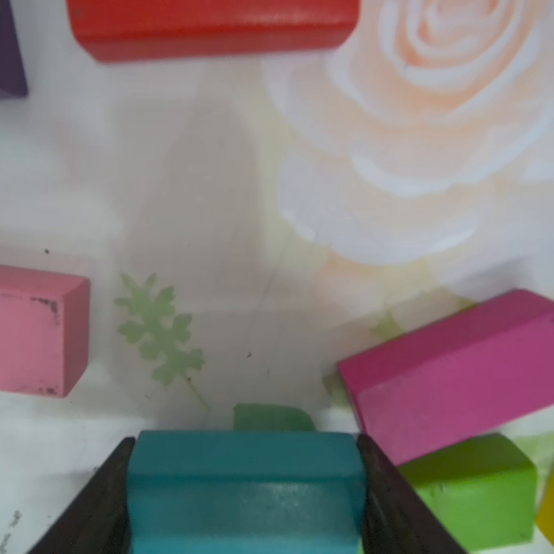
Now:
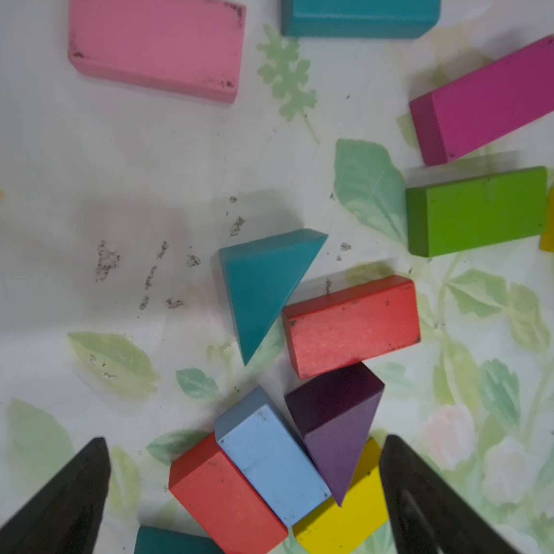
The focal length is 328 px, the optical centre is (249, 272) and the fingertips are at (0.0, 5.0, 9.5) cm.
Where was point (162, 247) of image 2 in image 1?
[14, 516]
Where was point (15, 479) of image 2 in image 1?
out of view
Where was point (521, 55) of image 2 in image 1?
[506, 335]
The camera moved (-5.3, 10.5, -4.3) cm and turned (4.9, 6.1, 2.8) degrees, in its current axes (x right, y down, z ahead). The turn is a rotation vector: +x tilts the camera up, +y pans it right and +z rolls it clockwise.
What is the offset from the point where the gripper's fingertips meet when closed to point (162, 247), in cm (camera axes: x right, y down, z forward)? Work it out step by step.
In image 1: (14, 516)
Lens distortion: small
With the camera's turn undone = (14, 516) rotated by (-4.9, -6.1, -2.8) degrees = (-50, 603)
Disparity in y = 603 - 247 = 356 px
Pixels from centre = 603 - 272 = 331 px
Depth = (focal length × move down - pixels from centre × move ahead) / disparity = (328 × 10.5 - 331 × (-4.3)) / 356 = (3444 - (-1423.3)) / 356 = 4867.3 / 356 = 13.7 cm
Right of the camera = (x - centre x) × depth / focal length = (162 - 249) × 13.7 / 328 = -3.6 cm
Down from the camera = (y - centre y) × depth / focal length = (247 - 272) × 13.7 / 328 = -1.0 cm
From the fingertips = (right, down, depth) - fingertips = (-3.6, -1.0, 13.7) - (0.0, 5.0, 9.5) = (-3.6, -6.0, 4.2) cm
Between the fingers? no
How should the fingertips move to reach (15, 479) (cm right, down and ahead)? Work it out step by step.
In image 1: out of view, so can't triangulate
Depth ≈ 15.2 cm
Right of the camera ≈ -10.8 cm
Down from the camera ≈ 9.0 cm
From the fingertips = (right, down, depth) - fingertips = (-10.8, 9.0, 15.2) - (0.0, 5.0, 9.5) = (-10.8, 4.0, 5.7) cm
Between the fingers? no
